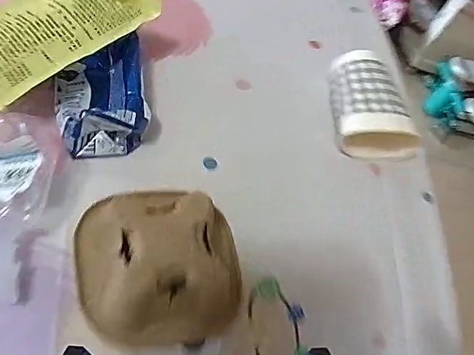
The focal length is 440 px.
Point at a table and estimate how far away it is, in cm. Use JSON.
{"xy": [361, 244], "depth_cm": 33.3}
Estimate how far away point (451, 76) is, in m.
1.474
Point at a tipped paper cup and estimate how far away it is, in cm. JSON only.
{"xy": [370, 106], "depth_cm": 33.3}
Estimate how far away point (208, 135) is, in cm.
33.4
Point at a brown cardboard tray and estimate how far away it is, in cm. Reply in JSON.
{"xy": [157, 277], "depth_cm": 23.9}
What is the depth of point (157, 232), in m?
0.245
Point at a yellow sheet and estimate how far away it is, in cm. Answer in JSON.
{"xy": [47, 31], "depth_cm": 27.7}
